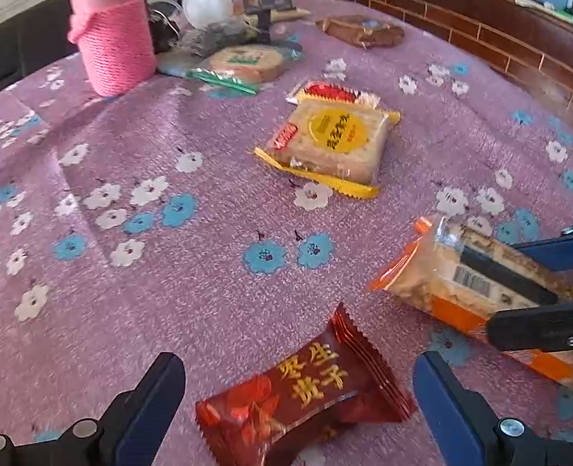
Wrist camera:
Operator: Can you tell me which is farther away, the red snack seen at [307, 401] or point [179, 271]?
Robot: point [179, 271]
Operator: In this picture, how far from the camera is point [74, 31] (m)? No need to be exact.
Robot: about 0.26 m
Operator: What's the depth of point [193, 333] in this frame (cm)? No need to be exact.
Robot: about 15 cm
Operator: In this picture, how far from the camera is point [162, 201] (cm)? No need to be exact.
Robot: about 21 cm
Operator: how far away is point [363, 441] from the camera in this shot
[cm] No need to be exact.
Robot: about 12 cm
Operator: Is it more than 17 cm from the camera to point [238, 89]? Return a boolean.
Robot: true
